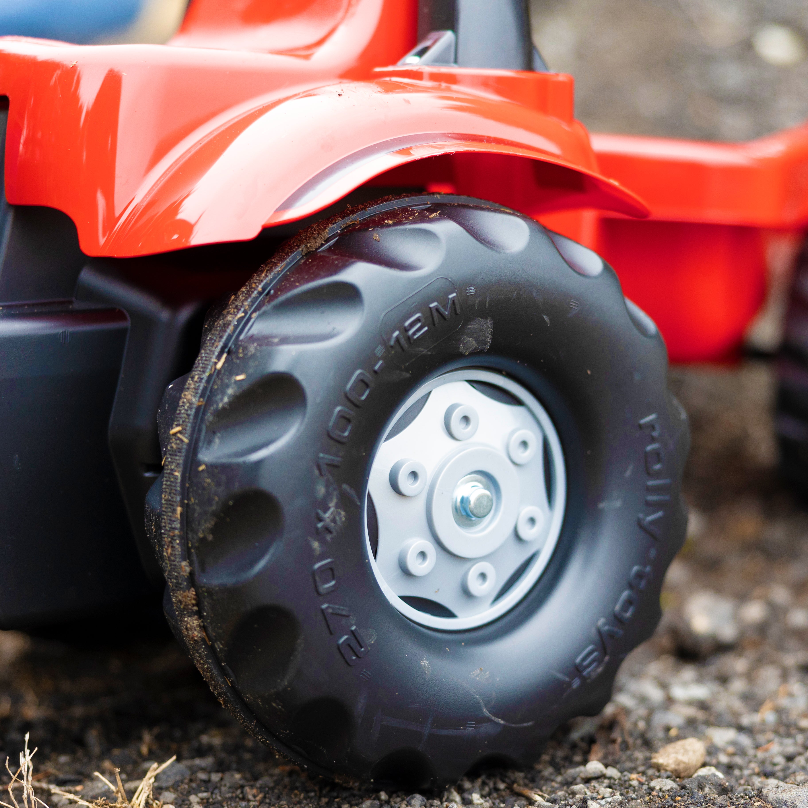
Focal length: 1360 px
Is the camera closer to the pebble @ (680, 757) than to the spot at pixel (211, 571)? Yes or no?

no

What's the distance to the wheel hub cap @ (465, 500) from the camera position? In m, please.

0.597 m

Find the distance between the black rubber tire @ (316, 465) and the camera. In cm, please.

54.0 cm

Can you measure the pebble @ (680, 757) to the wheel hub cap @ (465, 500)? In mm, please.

170 mm

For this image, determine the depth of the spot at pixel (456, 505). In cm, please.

59.9 cm

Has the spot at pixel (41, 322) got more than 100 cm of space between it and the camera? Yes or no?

no

